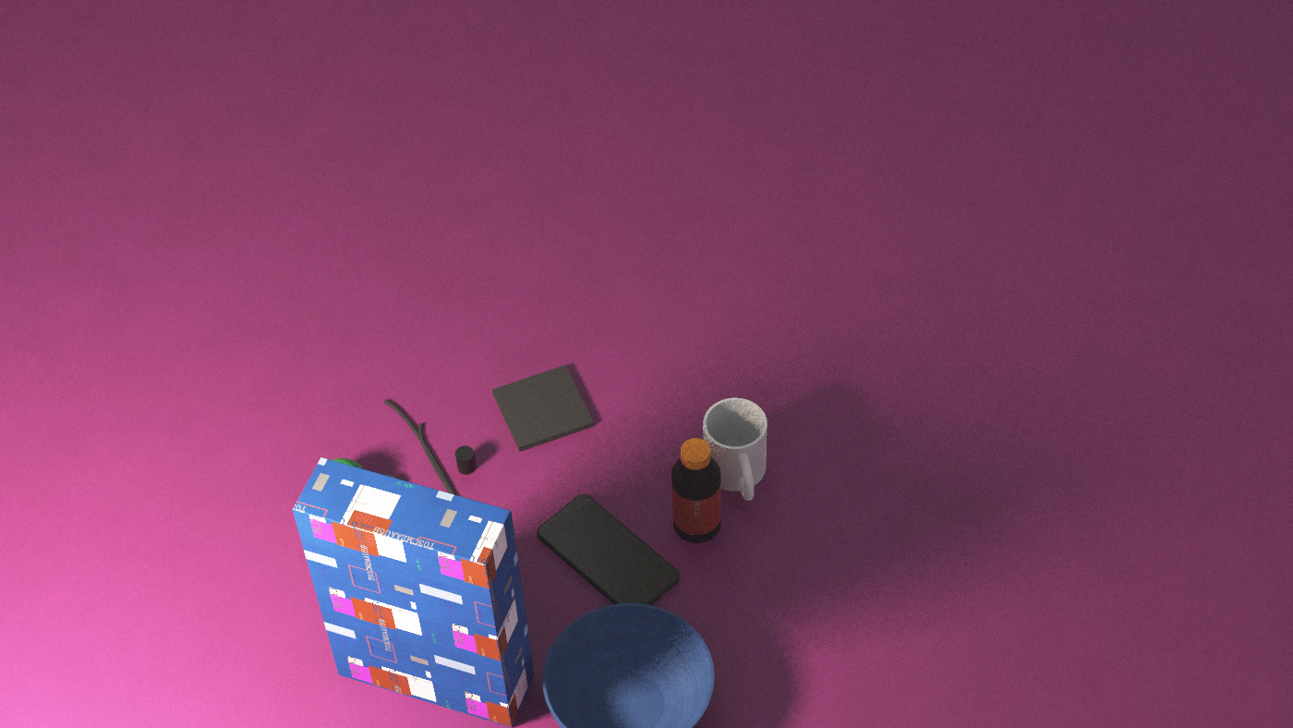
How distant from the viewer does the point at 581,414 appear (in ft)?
7.60

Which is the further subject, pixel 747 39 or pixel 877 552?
pixel 747 39

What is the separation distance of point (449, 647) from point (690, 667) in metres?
0.25

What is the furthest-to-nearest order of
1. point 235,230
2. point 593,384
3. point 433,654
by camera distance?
point 235,230 → point 593,384 → point 433,654

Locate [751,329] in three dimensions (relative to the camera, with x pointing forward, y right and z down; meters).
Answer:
(2.393, 0.117, -0.039)

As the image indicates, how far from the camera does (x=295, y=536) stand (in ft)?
7.34

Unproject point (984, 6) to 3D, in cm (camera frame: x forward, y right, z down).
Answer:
(271.1, 42.8, -45.2)

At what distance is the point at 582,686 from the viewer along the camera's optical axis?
2104mm

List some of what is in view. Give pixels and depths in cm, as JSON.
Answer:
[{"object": "box", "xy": [417, 589], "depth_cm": 193.9}]

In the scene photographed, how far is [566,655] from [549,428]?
300mm

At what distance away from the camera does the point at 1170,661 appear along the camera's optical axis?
211.4cm

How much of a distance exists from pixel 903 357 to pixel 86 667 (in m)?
0.93

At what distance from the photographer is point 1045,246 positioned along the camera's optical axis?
245.7 cm

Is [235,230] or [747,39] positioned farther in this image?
[747,39]

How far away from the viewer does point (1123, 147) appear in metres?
2.55

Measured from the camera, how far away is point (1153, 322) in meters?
2.38

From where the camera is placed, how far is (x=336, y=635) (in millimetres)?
2065

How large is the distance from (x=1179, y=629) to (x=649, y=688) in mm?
533
